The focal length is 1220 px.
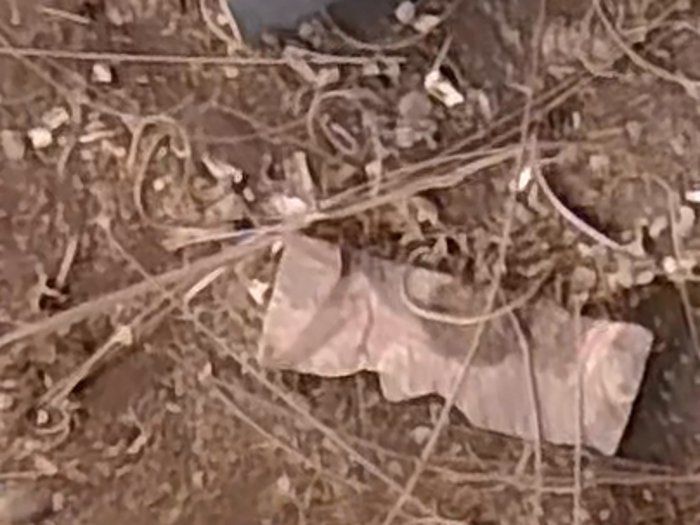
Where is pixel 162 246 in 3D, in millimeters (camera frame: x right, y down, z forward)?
(-155, -13, 997)

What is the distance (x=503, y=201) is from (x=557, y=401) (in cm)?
16.5

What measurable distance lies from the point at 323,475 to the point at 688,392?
297 mm

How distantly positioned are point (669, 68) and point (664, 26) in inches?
1.35

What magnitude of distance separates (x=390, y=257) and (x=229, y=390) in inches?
6.65

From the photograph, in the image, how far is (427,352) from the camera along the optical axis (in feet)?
3.125

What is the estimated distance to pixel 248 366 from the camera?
98.8 cm

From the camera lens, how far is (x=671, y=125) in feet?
3.307

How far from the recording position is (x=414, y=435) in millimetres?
981

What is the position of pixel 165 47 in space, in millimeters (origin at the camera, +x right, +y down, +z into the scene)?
(-156, -181, 1018)

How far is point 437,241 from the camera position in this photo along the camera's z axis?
3.256ft

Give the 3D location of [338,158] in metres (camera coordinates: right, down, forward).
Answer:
(-0.010, -0.084, 0.989)

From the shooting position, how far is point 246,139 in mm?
1006

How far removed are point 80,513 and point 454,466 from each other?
0.986 feet

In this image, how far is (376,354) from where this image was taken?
956 mm

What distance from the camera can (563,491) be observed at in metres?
0.968

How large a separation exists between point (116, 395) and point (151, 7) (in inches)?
12.81

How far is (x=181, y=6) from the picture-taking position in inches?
40.11
